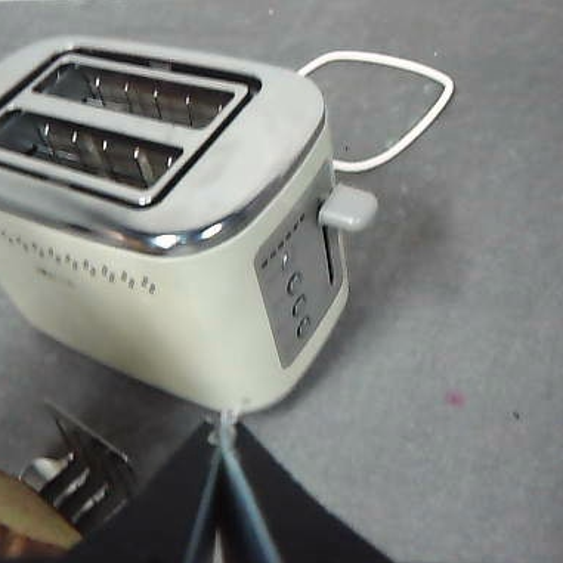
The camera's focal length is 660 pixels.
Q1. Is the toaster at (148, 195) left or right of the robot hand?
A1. left

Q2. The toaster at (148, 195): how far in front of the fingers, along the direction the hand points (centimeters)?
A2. 21.2 centimeters

